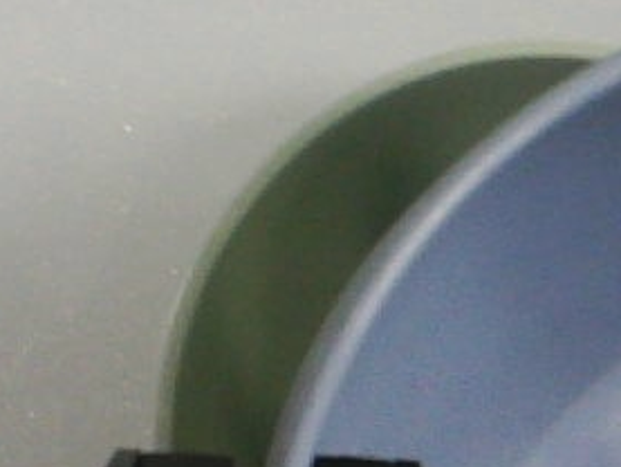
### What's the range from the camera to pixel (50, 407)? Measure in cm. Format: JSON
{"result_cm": 21.8}

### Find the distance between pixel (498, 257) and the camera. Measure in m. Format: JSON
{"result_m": 0.140}

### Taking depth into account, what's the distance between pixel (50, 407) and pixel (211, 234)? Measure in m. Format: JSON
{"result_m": 0.048}

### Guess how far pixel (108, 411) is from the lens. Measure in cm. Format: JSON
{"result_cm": 22.0}

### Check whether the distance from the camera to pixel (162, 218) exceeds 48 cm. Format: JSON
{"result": false}

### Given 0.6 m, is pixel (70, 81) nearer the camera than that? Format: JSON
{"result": true}

